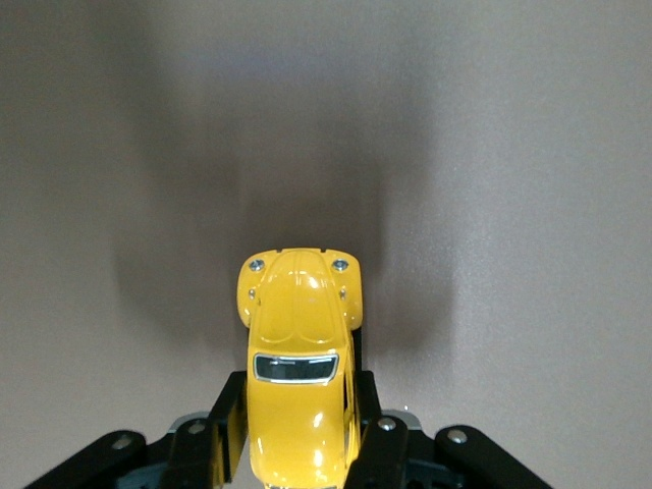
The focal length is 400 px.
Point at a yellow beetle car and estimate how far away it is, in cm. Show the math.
Pixel: (300, 294)
Edge pixels: (248, 368), (354, 368)
Size in pixels = 354 - 248 = 106 px
Actual size: about 3.6 cm
Depth = focal length * actual size / size in pixels = 400 * 3.6 / 106 = 13.6 cm
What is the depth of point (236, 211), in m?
0.161
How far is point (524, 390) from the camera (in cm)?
16.2
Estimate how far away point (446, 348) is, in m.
0.162
